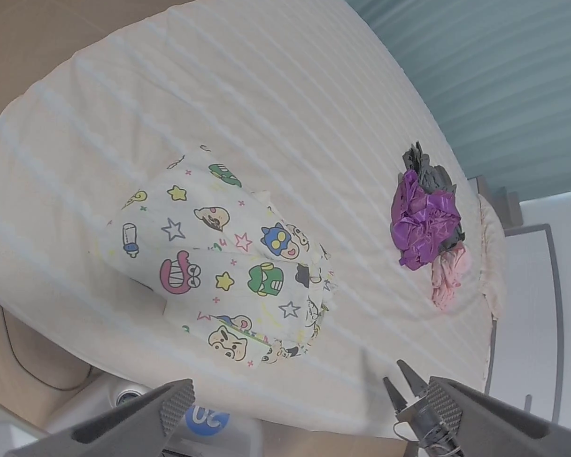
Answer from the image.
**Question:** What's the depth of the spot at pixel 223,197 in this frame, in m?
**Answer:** 0.320 m

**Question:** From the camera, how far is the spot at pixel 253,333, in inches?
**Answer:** 11.5 in

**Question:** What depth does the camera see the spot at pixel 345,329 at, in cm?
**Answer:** 42.8 cm

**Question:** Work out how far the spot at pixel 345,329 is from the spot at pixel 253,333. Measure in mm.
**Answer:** 216 mm

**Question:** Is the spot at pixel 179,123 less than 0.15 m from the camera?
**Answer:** No

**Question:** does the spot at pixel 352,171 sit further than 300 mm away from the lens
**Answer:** Yes

